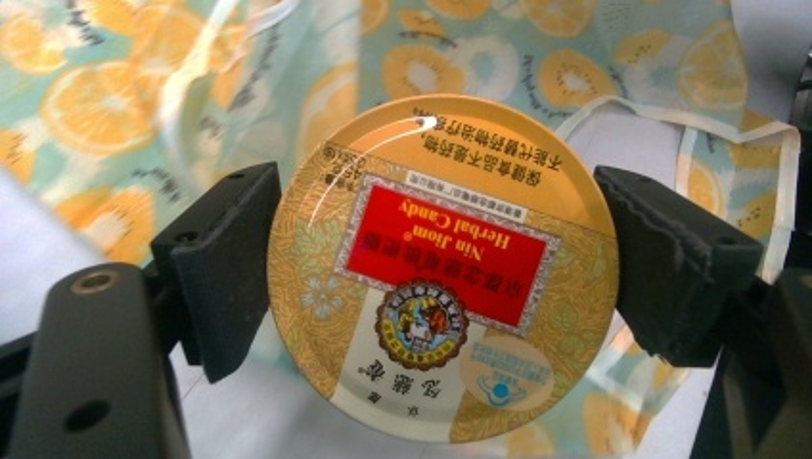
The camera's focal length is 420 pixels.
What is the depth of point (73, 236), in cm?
17.2
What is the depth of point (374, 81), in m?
0.220
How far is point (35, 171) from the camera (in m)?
0.172
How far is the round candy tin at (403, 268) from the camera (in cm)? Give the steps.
Physical span: about 6.3 cm
Edges: (269, 268), (617, 268)
Apparent span = 617 - 269 = 348 px
Distance from the camera = focal length * physical span / apparent span = 420 * 6.3 / 348 = 7.6 cm
